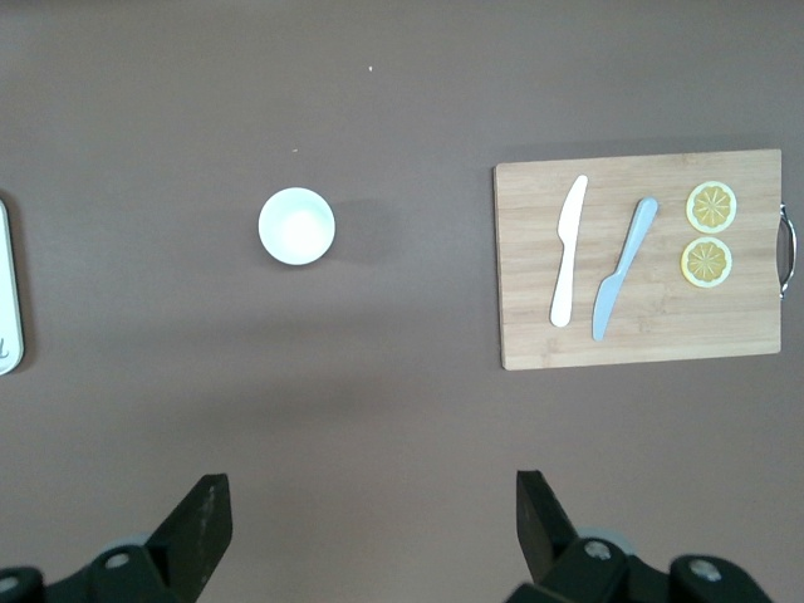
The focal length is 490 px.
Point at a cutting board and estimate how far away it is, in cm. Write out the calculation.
Location: (679, 319)
Edge pixels: (498, 267), (775, 251)
Apparent size = sqrt((775 - 498)**2 + (267 - 251)**2) = 277 px
Physical size ~ 32.1 cm
Depth = focal length * physical size / apparent size = 490 * 32.1 / 277 = 56.8 cm
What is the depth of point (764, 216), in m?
0.552
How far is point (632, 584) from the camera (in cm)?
9.8
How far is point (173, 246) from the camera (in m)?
0.566
